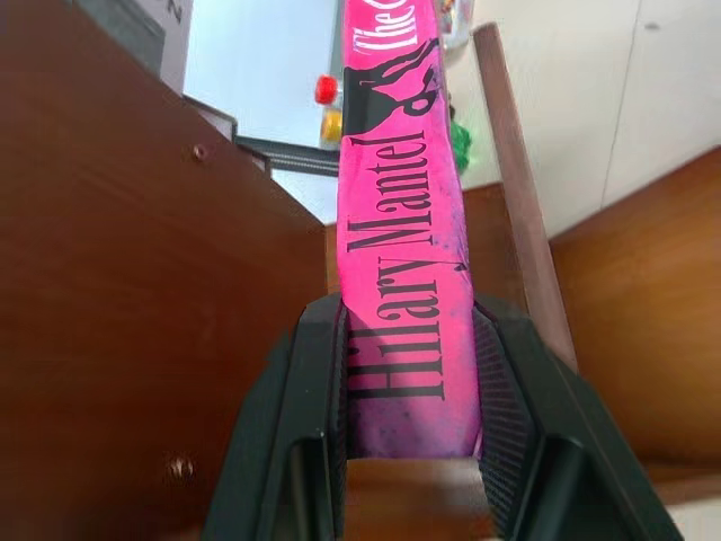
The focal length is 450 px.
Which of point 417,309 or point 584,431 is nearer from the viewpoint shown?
point 584,431

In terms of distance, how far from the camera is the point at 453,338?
0.284 feet

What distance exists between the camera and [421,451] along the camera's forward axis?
0.263 feet

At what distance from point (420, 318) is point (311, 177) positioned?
782mm

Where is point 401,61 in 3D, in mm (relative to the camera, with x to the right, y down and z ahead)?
(11, -57, 118)

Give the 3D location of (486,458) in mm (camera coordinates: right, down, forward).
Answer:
(22, 33, 78)

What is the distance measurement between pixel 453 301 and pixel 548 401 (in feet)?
0.100

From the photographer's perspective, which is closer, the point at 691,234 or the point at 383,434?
the point at 383,434

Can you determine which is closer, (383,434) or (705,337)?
(383,434)

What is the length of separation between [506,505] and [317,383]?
35 millimetres

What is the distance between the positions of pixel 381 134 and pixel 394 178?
1.4 cm

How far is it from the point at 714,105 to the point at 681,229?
0.243 feet

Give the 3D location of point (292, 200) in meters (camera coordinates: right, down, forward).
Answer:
(-0.047, -0.050, 0.302)

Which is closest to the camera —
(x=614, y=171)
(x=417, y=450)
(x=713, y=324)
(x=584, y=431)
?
(x=584, y=431)

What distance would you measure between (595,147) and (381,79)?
0.275 metres

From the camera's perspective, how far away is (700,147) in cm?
25.8

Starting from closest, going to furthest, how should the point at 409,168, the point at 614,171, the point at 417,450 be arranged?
the point at 417,450 < the point at 409,168 < the point at 614,171

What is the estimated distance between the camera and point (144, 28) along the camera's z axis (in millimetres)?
211

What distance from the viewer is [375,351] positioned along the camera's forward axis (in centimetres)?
8.8

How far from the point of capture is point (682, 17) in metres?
0.277

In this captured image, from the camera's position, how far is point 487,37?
0.480ft

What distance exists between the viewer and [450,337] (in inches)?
3.41

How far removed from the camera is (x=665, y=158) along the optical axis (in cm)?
27.8
